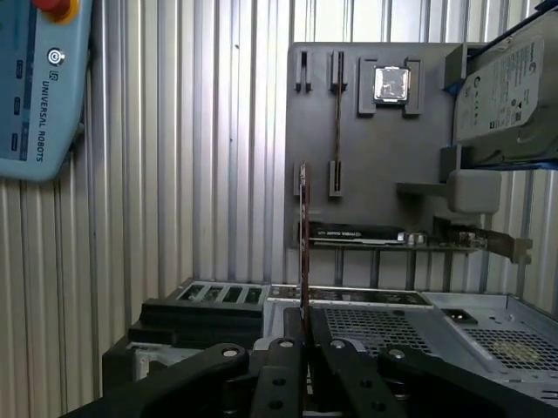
Looking through the camera, the point at x=261, y=384 is about 3.4in away.
Looking through the camera, the teach pendant @ x=39, y=87 is about 13.1in away.
Looking through the camera, the point at x=438, y=148 is about 13.9in away.
Looking through the camera, the point at x=323, y=42 is about 13.8in away.
Looking through the camera, the point at x=219, y=157 is about 14.6in away.
Looking through the camera, the point at x=185, y=160 is about 14.7in away.
